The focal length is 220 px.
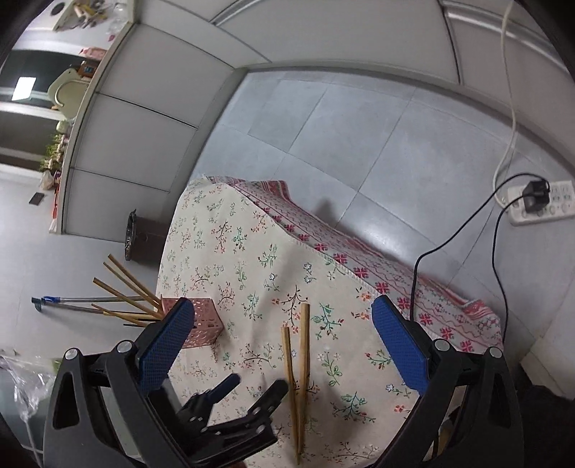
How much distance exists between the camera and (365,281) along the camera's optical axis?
0.691 feet

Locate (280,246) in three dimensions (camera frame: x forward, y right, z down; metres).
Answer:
(0.266, -0.004, 0.011)

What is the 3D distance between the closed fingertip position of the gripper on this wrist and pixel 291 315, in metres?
0.147

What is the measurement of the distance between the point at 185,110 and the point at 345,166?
0.931m

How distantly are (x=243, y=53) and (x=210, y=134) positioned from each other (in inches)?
20.84

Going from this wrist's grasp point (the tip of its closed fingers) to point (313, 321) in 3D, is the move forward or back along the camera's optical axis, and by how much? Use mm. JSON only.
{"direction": "forward", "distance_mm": 112}

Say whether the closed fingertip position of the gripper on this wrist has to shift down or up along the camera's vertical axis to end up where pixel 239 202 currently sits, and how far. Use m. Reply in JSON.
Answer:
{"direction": "up", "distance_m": 0.096}

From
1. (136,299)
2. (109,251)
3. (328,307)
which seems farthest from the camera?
(109,251)

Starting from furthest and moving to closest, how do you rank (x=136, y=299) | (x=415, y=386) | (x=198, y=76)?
(x=198, y=76)
(x=136, y=299)
(x=415, y=386)

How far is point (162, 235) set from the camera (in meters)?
1.065

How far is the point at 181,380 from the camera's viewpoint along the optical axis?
461mm

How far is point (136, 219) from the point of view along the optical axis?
0.964 metres

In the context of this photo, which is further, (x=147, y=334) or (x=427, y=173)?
(x=427, y=173)

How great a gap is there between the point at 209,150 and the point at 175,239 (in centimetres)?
75.9

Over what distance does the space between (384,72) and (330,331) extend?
629mm

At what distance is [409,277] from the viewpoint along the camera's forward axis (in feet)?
0.758

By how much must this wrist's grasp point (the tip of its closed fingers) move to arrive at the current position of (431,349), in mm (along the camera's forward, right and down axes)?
(-67, 55, 6)

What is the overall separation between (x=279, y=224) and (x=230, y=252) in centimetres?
12.3

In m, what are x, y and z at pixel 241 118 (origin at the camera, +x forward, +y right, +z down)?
(0.926, -0.198, -0.560)

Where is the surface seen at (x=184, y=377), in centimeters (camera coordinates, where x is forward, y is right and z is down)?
(44.6, -25.6, 36.1)

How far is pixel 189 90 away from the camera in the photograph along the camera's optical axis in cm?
88.6

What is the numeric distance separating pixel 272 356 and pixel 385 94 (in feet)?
2.164

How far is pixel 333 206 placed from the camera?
0.550 metres

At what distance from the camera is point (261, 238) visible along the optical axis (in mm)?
313

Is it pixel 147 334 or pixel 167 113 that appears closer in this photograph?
pixel 147 334

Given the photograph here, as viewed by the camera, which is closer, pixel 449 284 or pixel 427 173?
pixel 449 284

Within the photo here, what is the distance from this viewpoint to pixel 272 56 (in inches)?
25.33
